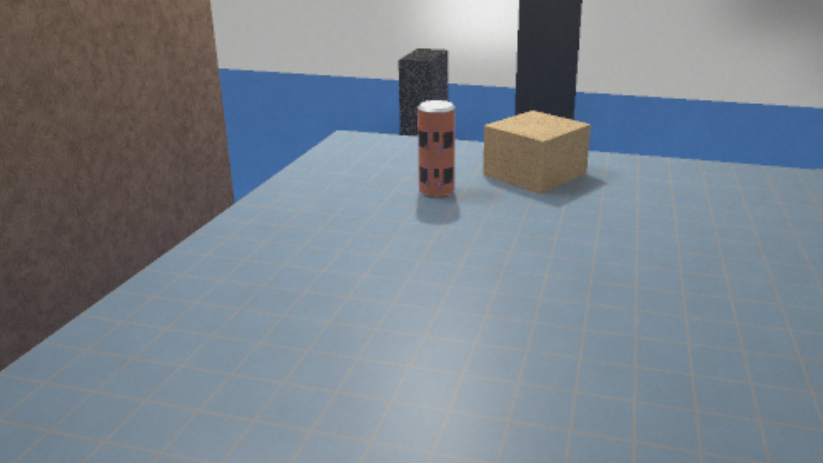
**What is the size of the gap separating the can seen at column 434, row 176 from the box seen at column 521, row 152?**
7.6 cm

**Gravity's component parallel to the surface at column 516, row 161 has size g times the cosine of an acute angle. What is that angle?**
0 deg

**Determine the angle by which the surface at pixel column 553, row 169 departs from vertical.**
0 deg

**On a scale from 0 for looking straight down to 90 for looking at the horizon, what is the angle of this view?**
65 deg

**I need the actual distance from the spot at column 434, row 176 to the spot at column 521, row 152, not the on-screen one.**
13.8 cm

